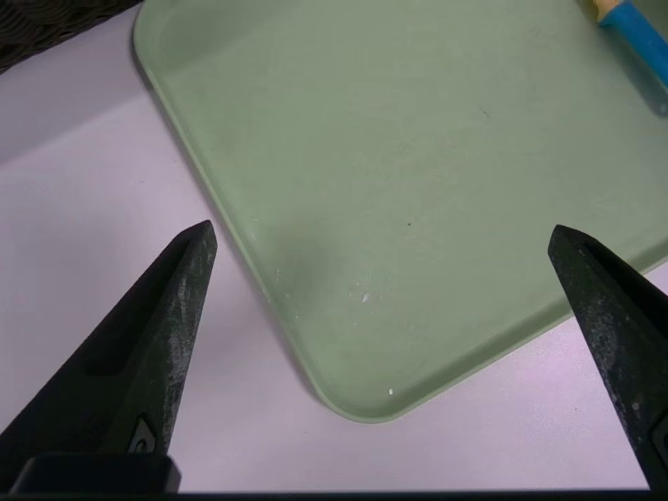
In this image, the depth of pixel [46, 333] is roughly 24.7 centimetres.
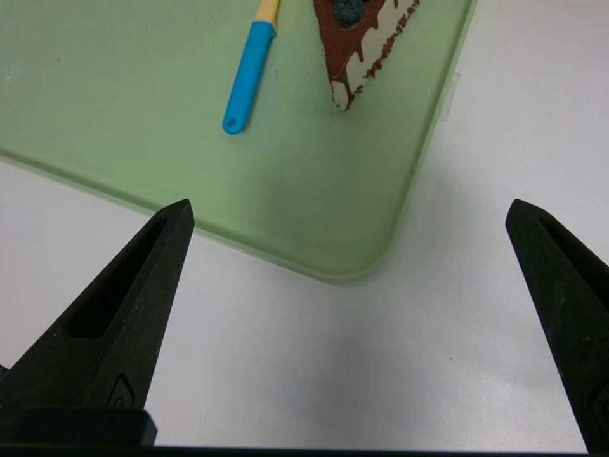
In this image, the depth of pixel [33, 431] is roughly 5.5 centimetres.
